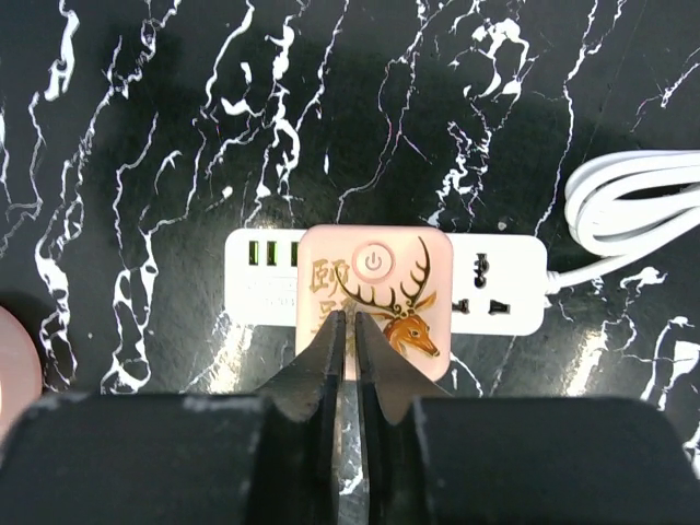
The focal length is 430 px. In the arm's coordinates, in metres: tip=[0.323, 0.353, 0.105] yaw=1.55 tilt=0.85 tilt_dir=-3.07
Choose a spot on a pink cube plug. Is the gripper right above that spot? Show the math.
Pink cube plug: pixel (377, 273)
Spot straight below the gripper: (349, 322)
Error right in the image ≈ 0.011 m
Error up in the image ≈ 0.017 m
Image right, in the arm's axes = (cos(yaw), sin(yaw)) = (cos(1.55), sin(1.55)) = (0.021, 1.000)
Image up, in the arm's axes = (-sin(yaw), cos(yaw)) = (-1.000, 0.021)
Move = error right · image right + error up · image up = 0.011 · (0.021, 1.000) + 0.017 · (-1.000, 0.021) = (-0.017, 0.011) m
Target = tip + move = (0.323, 0.353) + (-0.017, 0.011) = (0.306, 0.364) m
Distance to move = √((-0.017)² + 0.011²) = 0.02025 m
Lined up (within 0.02 m)? 0.02025 ≥ 0.02, so no
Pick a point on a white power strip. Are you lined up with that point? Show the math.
White power strip: pixel (498, 284)
Spot straight below the gripper: (349, 322)
Error right in the image ≈ 0.065 m
Error up in the image ≈ 0.008 m
Image right, in the arm's axes = (cos(yaw), sin(yaw)) = (cos(1.55), sin(1.55)) = (0.021, 1.000)
Image up, in the arm's axes = (-sin(yaw), cos(yaw)) = (-1.000, 0.021)
Move = error right · image right + error up · image up = 0.065 · (0.021, 1.000) + 0.008 · (-1.000, 0.021) = (-0.007, 0.065) m
Target = tip + move = (0.323, 0.353) + (-0.007, 0.065) = (0.316, 0.418) m
Distance to move = √((-0.007)² + 0.065²) = 0.065 m
Lined up (within 0.02 m)? 0.065 ≥ 0.02, so no
